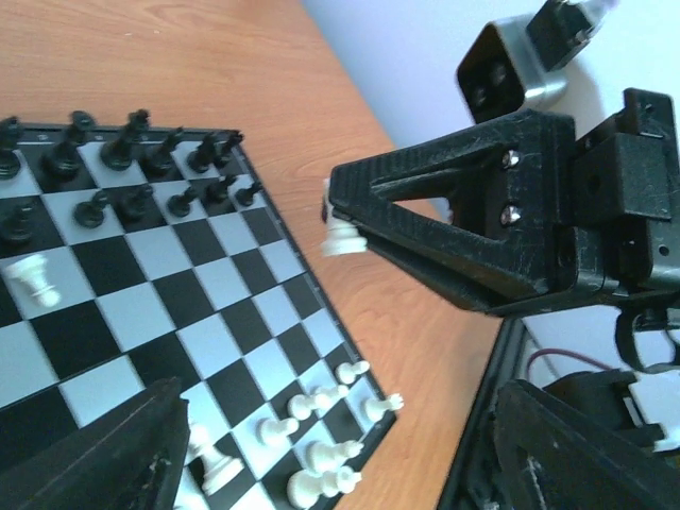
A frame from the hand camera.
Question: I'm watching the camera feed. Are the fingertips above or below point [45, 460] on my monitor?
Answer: In the photo, the fingertips are above point [45, 460].

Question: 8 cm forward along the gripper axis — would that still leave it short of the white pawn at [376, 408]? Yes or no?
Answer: yes

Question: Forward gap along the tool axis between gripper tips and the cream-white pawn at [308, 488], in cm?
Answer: Only counting the approach direction, the cream-white pawn at [308, 488] is forward of the fingertip plane by 9 cm.

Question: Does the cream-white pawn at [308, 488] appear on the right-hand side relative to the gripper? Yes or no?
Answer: no

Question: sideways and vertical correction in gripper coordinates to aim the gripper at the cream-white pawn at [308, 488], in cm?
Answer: Aligning the claw with the cream-white pawn at [308, 488] in the gripper frame takes 2 cm to the left and 15 cm down.

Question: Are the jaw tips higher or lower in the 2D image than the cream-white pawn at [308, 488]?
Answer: The jaw tips are higher in the 2D image.

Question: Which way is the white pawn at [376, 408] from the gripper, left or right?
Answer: With respect to the fingers, the white pawn at [376, 408] is located on the right.

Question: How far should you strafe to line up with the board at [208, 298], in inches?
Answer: Lining my fingers up with the board at [208, 298] takes a sideways move of 3 in to the left.

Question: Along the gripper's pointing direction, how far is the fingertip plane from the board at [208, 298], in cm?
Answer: Along where the gripper points, the separation between its tips and the board at [208, 298] is 15 cm.

